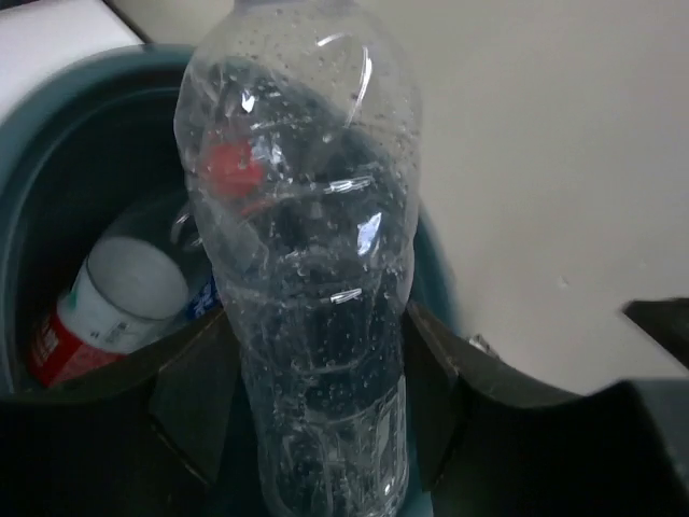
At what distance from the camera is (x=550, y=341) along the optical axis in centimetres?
66.8

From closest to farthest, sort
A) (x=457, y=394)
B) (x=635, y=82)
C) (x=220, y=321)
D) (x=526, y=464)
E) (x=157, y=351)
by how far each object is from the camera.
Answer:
(x=526, y=464), (x=457, y=394), (x=157, y=351), (x=220, y=321), (x=635, y=82)

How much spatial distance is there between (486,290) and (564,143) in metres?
0.253

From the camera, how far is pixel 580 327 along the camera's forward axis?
2.048ft

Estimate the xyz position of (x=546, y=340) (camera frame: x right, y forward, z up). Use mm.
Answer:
(335, 670, -125)

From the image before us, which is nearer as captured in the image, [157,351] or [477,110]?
[157,351]

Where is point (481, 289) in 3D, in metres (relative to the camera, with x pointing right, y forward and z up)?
(0.223, 0.646, -0.041)

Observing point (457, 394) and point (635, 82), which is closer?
point (457, 394)

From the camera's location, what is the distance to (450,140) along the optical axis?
0.507m

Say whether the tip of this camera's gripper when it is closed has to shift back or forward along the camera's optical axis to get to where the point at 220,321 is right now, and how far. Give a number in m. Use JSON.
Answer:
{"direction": "back", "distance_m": 0.027}

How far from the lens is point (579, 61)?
1.333 feet

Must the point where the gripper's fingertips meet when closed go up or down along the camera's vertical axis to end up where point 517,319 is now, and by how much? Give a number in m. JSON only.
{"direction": "down", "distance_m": 0.073}

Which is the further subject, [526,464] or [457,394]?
[457,394]

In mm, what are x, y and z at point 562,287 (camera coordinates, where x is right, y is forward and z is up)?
(318, 590, -34)

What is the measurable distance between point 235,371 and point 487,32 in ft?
1.406

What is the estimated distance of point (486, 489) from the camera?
0.218ft

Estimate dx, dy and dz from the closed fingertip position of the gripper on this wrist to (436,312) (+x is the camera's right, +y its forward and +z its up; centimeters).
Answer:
(6.5, 10.1, -1.3)

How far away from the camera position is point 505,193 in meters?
0.528

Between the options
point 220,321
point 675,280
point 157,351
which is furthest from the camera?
point 675,280

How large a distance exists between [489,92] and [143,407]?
0.479 m

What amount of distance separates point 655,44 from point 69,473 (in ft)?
1.657

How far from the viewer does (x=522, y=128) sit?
0.469 meters

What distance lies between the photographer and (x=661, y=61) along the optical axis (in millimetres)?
380

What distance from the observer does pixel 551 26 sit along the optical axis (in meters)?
0.396

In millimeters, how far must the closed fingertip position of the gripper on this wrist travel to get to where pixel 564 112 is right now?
419

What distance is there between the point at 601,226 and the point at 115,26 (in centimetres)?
60.8

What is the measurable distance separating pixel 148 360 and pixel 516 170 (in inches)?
19.79
